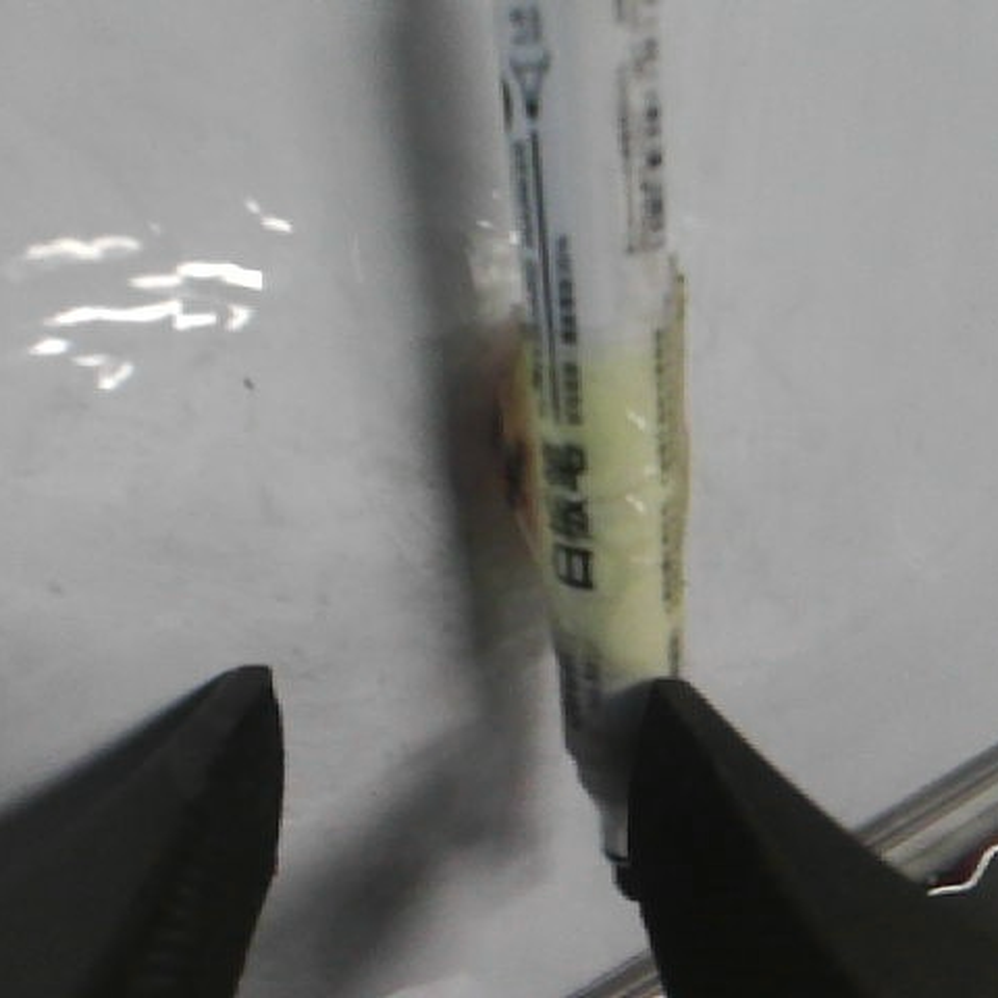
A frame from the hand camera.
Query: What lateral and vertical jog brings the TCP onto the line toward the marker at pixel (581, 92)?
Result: 0.4 inches right; 2.8 inches up
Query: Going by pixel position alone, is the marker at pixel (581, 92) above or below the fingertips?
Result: above
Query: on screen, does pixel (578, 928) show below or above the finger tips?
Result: below
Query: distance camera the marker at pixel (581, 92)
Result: 3.6 inches
